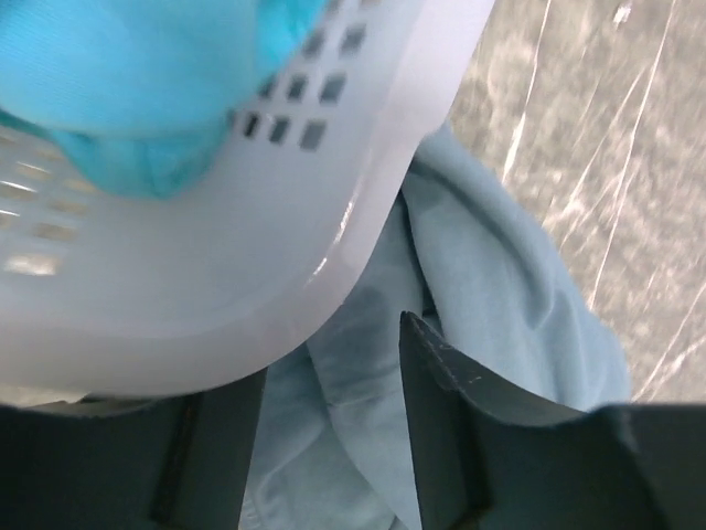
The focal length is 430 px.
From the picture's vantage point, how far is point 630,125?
266mm

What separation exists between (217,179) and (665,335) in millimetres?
390

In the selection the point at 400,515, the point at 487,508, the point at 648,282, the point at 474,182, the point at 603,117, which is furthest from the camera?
the point at 648,282

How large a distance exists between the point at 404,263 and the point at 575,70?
0.520 ft

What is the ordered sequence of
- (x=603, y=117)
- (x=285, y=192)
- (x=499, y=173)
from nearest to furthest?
(x=285, y=192)
(x=499, y=173)
(x=603, y=117)

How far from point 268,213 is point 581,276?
258mm

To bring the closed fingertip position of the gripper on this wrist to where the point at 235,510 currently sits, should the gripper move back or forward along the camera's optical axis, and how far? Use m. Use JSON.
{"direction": "back", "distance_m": 0.043}

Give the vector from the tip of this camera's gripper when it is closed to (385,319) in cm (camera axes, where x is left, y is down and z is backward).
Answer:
(-2.0, 0.3, -2.6)

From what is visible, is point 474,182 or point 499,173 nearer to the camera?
point 474,182

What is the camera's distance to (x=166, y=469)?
6.7cm

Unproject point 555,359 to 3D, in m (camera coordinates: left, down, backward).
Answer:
(-0.096, 0.043, -0.202)

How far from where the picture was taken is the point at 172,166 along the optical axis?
9.2cm

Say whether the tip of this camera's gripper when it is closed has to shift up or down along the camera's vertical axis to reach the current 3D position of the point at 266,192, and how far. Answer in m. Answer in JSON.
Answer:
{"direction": "up", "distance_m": 0.033}

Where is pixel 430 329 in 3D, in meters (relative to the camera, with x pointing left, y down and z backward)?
(-0.023, 0.018, -0.124)

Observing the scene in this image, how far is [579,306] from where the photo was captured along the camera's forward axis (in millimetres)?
213

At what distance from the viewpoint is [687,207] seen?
0.317 m

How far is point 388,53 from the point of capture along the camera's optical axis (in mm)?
78

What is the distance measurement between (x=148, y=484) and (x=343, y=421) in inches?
4.69

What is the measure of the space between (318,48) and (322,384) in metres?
0.125

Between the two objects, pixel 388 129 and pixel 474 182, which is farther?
pixel 474 182

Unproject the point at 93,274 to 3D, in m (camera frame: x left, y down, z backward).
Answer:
(0.047, 0.001, -0.078)

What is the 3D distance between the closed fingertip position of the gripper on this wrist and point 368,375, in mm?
39

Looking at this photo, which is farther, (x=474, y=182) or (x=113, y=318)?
(x=474, y=182)

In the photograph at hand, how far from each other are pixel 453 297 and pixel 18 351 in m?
0.138

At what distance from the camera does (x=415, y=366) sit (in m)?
0.113

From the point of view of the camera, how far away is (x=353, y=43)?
3.28 inches

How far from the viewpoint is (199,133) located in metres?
0.091
